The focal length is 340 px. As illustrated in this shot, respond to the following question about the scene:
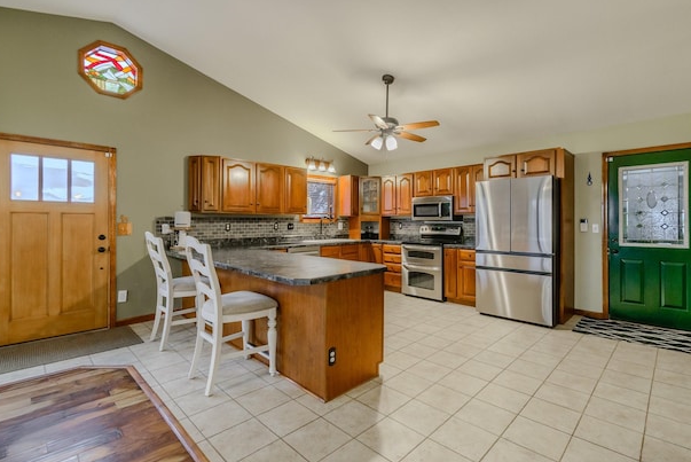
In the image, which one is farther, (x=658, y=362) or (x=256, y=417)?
(x=658, y=362)

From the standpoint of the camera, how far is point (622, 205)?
13.4 feet

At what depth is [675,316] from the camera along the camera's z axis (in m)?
3.78

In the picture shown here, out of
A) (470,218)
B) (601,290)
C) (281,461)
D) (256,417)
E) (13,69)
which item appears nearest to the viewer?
(281,461)

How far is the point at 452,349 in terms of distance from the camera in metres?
3.27

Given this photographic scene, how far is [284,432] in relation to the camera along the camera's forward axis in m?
1.97

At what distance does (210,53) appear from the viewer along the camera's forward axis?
4.12 m

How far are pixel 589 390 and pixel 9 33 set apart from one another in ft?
19.5

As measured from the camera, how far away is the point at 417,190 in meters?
5.78

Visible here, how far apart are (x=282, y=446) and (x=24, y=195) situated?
11.8 ft

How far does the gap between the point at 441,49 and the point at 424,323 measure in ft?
9.69

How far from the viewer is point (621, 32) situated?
2.71m

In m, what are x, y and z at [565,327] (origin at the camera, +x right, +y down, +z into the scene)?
(2.57, 1.12, 3.94)

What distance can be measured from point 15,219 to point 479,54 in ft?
15.7

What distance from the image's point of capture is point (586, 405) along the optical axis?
225 cm

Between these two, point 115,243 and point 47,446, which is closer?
point 47,446

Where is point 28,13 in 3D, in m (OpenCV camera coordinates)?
(-3.15, -2.16, 3.44)

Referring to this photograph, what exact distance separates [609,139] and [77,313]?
646 cm

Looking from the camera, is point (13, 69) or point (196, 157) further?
point (196, 157)

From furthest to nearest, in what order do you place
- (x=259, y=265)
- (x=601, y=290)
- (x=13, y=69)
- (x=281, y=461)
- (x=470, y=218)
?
(x=470, y=218)
(x=601, y=290)
(x=13, y=69)
(x=259, y=265)
(x=281, y=461)

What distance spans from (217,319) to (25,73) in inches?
131

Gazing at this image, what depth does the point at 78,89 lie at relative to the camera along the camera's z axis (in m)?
3.71

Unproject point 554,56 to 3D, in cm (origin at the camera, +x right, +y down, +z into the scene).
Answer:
(192, -160, 310)
